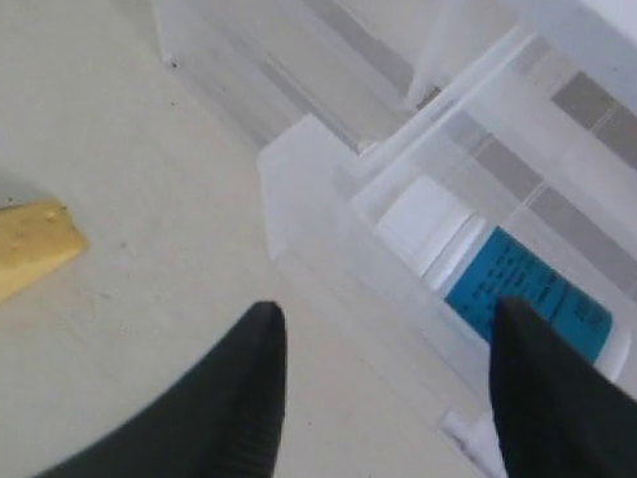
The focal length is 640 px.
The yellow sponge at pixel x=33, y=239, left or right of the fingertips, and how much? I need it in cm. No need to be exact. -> Something like 18 centimetres to the left.
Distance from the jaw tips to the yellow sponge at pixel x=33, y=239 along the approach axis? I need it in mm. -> Roughly 190 millimetres.
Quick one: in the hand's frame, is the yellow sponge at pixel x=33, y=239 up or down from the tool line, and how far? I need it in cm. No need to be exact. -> Shift 7 centimetres down.
